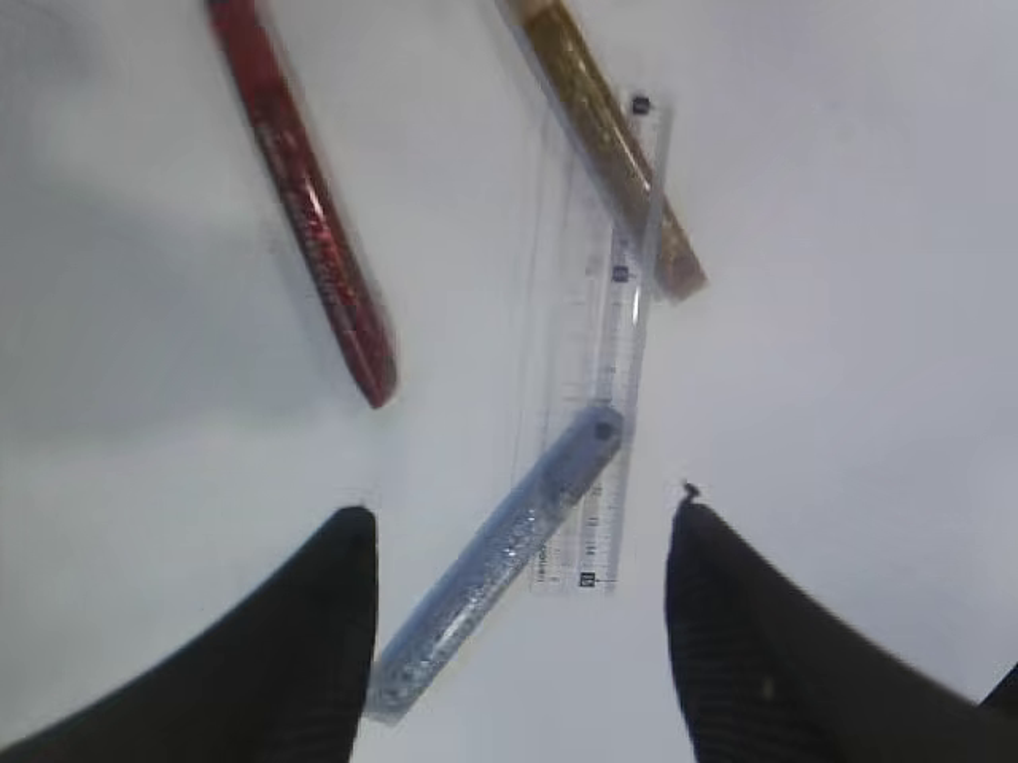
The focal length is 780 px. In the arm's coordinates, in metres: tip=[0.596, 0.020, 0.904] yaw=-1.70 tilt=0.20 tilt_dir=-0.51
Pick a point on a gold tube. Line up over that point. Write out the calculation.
Gold tube: at (613, 134)
Spot straight below the gripper: (487, 374)
Gap right in the picture ≈ 0.037 m
Gap up in the picture ≈ 0.076 m
Picture right, in the arm's axes = (cos(yaw), sin(yaw)) = (cos(-1.70), sin(-1.70)) = (-0.129, -0.992)
Picture up, in the arm's axes = (-sin(yaw), cos(yaw)) = (0.992, -0.129)
Move = gap right · picture right + gap up · picture up = 0.037 · (-0.129, -0.992) + 0.076 · (0.992, -0.129) = (0.071, -0.047) m
New position = tip + move = (0.596, 0.020) + (0.071, -0.047) = (0.667, -0.027) m
Length of the move = √(0.071² + (-0.047)²) = 0.085 m
Lined up before the move (within 0.02 m)? 0.085 ≥ 0.02, so no
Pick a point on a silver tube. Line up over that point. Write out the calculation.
Silver tube: at (495, 563)
Spot straight below the gripper: (487, 374)
Gap right in the picture ≈ 0.003 m
Gap up in the picture ≈ -0.061 m
Picture right, in the arm's axes = (cos(yaw), sin(yaw)) = (cos(-1.70), sin(-1.70)) = (-0.129, -0.992)
Picture up, in the arm's axes = (-sin(yaw), cos(yaw)) = (0.992, -0.129)
Move = gap right · picture right + gap up · picture up = 0.003 · (-0.129, -0.992) + (-0.061) · (0.992, -0.129) = (-0.061, 0.005) m
New position = tip + move = (0.596, 0.020) + (-0.061, 0.005) = (0.535, 0.025) m
Length of the move = √((-0.061)² + 0.005²) = 0.061 m
Lined up before the move (within 0.02 m)? 0.061 ≥ 0.02, so no
